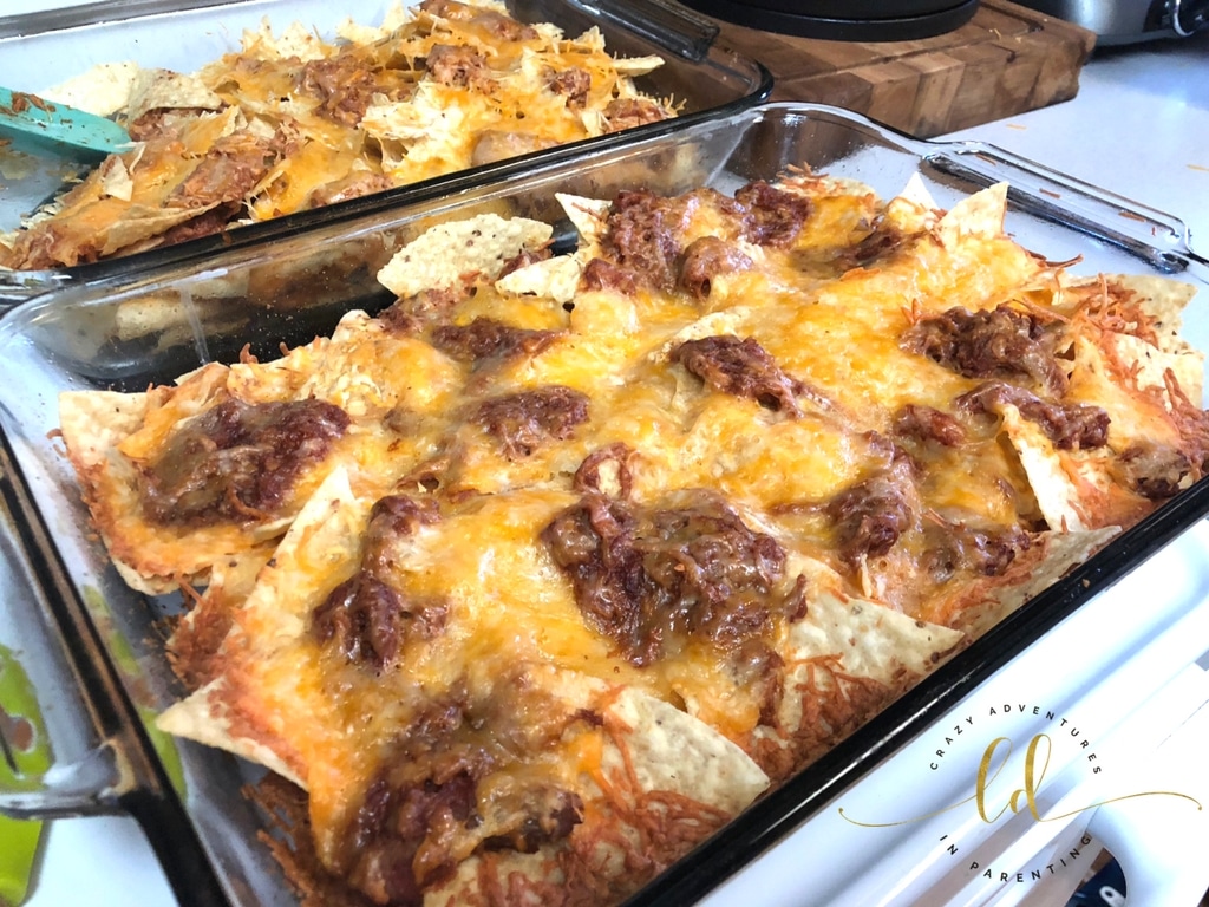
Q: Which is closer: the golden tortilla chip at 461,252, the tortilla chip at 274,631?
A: the tortilla chip
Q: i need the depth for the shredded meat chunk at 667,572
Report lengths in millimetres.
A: Estimated at 313 millimetres.
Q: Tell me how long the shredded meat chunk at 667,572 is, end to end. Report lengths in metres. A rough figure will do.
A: Roughly 0.06 metres.
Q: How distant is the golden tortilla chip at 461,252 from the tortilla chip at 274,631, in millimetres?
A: About 153 millimetres, straight-line.
